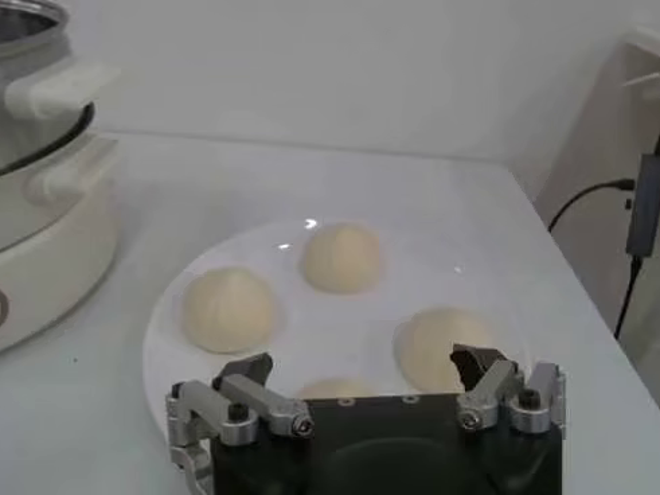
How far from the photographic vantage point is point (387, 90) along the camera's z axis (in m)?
0.630

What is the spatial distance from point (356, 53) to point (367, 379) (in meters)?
0.446

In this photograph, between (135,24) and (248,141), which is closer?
(135,24)

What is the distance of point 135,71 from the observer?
627mm

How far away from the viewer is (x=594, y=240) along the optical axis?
27.09 inches

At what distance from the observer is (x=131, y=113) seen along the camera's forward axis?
66.2 cm

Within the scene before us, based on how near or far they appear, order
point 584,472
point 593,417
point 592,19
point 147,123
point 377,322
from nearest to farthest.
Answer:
point 584,472
point 593,417
point 377,322
point 592,19
point 147,123

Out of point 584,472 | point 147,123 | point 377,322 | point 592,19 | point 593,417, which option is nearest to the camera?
point 584,472

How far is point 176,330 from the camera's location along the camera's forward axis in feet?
1.236

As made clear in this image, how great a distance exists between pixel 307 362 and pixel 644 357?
1.969ft

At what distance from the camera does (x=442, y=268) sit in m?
0.449

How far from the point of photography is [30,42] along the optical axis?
0.304m

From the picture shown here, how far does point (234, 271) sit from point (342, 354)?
4.58 inches

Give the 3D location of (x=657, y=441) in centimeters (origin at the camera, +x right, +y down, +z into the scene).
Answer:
(23.3, 13.8, 30.6)

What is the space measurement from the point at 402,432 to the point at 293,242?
34.4 cm

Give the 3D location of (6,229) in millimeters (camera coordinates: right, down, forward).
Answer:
(-225, -12, 313)

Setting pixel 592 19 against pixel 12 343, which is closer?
pixel 12 343

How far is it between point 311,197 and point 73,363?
0.326 meters

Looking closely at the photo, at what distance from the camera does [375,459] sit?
130 mm

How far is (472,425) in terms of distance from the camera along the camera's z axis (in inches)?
5.63

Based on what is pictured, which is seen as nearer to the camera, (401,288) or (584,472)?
(584,472)

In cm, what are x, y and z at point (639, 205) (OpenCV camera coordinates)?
(34.6, -4.7, 48.6)

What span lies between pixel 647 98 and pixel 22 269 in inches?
29.23
